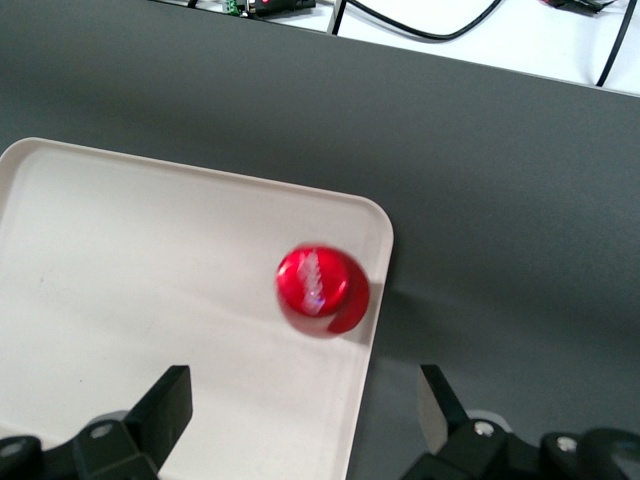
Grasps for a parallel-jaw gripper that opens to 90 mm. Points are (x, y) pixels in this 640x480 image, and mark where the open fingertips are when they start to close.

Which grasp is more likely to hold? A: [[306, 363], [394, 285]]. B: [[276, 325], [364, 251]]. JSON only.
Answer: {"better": "B", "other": "slips"}

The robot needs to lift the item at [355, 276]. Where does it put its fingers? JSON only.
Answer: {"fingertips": [[322, 234], [328, 347]]}

